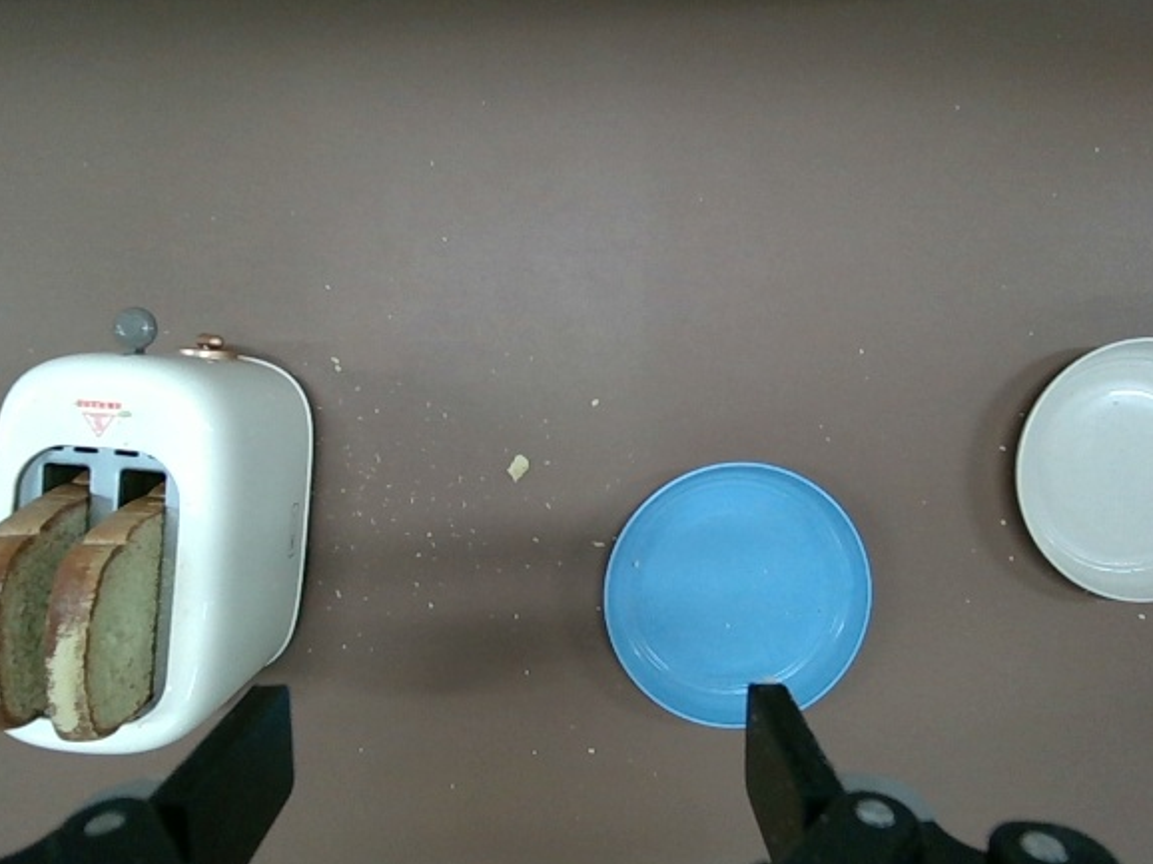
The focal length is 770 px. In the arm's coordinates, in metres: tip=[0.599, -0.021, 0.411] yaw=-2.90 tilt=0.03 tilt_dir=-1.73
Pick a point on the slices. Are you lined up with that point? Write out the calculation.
Slices: pixel (60, 607)
Where the gripper would land: (551, 456)
Offset right in the picture ≈ -0.221 m
Offset up in the picture ≈ -0.035 m
Picture right, in the arm's axes = (cos(yaw), sin(yaw)) = (cos(-2.90), sin(-2.90)) = (-0.971, -0.239)
Picture up, in the arm's axes = (-sin(yaw), cos(yaw)) = (0.239, -0.971)
Move = offset right * picture right + offset up * picture up = -0.221 * (-0.971, -0.239) + (-0.035) * (0.239, -0.971) = (0.206, 0.087) m
Goal = tip + move = (0.599, -0.021) + (0.206, 0.087) = (0.805, 0.066) m
Length of the move = sqrt(0.206^2 + 0.087^2) = 0.224 m
Lined up (within 0.02 m)? 0.224 >= 0.02, so no
